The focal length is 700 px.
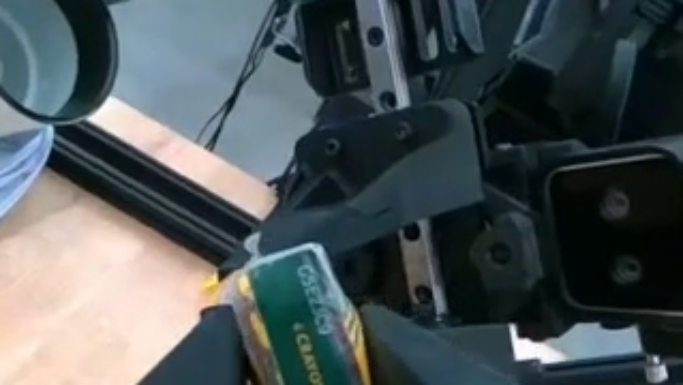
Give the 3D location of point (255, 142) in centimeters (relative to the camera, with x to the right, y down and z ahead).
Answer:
(-34.1, -19.5, 269.2)

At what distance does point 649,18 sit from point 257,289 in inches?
8.38

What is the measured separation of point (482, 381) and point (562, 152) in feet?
0.485

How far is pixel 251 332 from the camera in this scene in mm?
93

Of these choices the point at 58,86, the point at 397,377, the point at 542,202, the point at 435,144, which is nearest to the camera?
the point at 397,377

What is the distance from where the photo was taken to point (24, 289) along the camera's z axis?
1.436 feet

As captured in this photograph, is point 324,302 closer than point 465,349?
Yes

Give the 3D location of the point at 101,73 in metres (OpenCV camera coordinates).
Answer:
(-0.163, -0.081, 0.454)

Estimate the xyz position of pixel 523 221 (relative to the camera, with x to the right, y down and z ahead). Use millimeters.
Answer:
(52, 9, 211)

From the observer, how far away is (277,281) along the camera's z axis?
0.308ft

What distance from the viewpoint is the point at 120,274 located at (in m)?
0.501

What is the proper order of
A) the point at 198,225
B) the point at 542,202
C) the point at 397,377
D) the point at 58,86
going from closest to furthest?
the point at 397,377 < the point at 542,202 < the point at 58,86 < the point at 198,225

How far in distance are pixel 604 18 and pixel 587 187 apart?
90mm

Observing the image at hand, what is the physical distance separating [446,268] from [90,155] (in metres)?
0.469

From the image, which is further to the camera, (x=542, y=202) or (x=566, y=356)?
(x=566, y=356)

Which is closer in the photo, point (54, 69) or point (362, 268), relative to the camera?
point (362, 268)

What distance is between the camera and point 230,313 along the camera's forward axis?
0.323ft

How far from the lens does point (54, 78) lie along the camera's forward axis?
0.466 m

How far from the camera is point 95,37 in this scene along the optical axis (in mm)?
458

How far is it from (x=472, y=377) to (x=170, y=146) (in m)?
0.643

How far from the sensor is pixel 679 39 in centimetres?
25.1

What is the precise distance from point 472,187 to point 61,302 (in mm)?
346

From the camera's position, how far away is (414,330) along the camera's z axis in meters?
0.097
